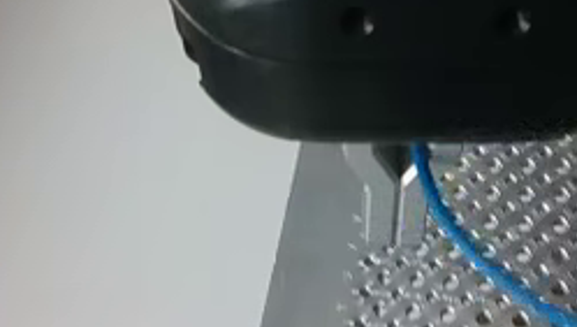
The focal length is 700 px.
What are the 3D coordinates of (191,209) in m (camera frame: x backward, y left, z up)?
(-0.519, 0.071, -0.034)

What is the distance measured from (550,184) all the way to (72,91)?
0.404 meters

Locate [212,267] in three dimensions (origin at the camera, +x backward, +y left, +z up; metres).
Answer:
(-0.497, 0.054, -0.073)

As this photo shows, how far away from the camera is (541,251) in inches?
15.49

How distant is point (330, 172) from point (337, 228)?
0.138 ft

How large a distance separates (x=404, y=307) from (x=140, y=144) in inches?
10.35

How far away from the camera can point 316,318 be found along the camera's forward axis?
0.414 meters

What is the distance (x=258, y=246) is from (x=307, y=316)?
8.3 centimetres

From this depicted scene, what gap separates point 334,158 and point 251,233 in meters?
0.080

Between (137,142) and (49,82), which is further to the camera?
(49,82)

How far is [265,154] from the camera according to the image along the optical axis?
52.5 cm

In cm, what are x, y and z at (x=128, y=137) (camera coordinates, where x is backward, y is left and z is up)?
(-57.2, 12.6, 2.0)

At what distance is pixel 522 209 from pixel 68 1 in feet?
1.573

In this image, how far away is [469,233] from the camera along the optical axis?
414 millimetres

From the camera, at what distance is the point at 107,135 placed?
1.903ft

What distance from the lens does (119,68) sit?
0.615 meters

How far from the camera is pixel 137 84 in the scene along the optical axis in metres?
0.598

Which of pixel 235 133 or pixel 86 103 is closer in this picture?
pixel 235 133

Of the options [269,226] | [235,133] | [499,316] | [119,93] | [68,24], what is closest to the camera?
[499,316]

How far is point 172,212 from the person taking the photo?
52.3cm

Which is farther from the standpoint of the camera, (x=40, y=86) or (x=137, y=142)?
(x=40, y=86)

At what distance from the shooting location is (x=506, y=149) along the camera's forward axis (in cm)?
43.5

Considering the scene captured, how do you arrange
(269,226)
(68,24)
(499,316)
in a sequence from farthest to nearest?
1. (68,24)
2. (269,226)
3. (499,316)
